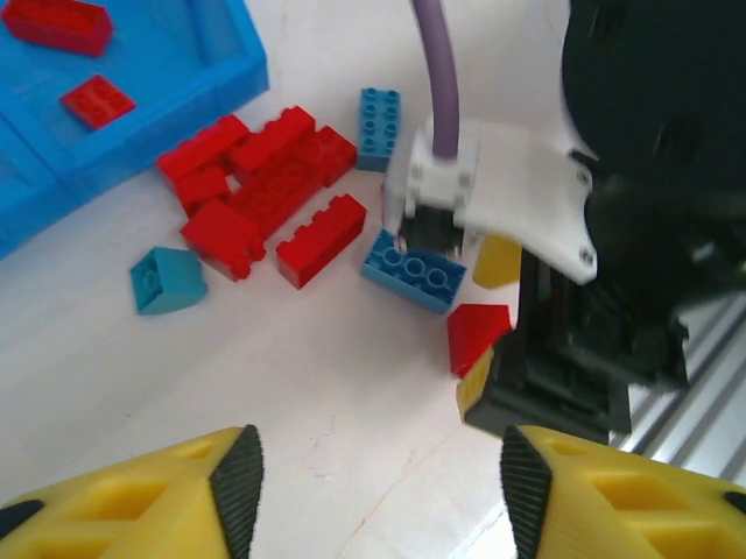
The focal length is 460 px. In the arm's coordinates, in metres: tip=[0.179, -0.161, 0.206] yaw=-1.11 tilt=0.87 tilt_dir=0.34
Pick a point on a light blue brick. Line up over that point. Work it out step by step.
Light blue brick: at (426, 278)
Going straight down, the gripper lands at: (336, 470)
Error right in the picture ≈ 0.055 m
Error up in the picture ≈ 0.116 m
Picture right, in the arm's axes = (cos(yaw), sin(yaw)) = (cos(-1.11), sin(-1.11)) = (0.445, -0.896)
Picture up, in the arm's axes = (-sin(yaw), cos(yaw)) = (0.896, 0.445)
Move = error right × picture right + error up × picture up = 0.055 × (0.445, -0.896) + 0.116 × (0.896, 0.445) = (0.128, 0.002) m
New position = tip + move = (0.179, -0.161) + (0.128, 0.002) = (0.307, -0.159) m
Distance to move = √(0.128² + 0.002²) = 0.128 m
Lined up before moving (within 0.02 m)? 0.128 ≥ 0.02, so no
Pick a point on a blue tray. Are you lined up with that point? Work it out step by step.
Blue tray: at (188, 58)
Going straight down, the gripper lands at: (336, 470)
Error right in the picture ≈ -0.126 m
Error up in the picture ≈ 0.302 m
Picture right, in the arm's axes = (cos(yaw), sin(yaw)) = (cos(-1.11), sin(-1.11)) = (0.445, -0.896)
Picture up, in the arm's axes = (-sin(yaw), cos(yaw)) = (0.896, 0.445)
Move = error right × picture right + error up × picture up = -0.126 × (0.445, -0.896) + 0.302 × (0.896, 0.445) = (0.215, 0.247) m
New position = tip + move = (0.179, -0.161) + (0.215, 0.247) = (0.394, 0.086) m
Distance to move = √(0.215² + 0.247²) = 0.327 m
Lined up (within 0.02 m)? 0.327 ≥ 0.02, so no
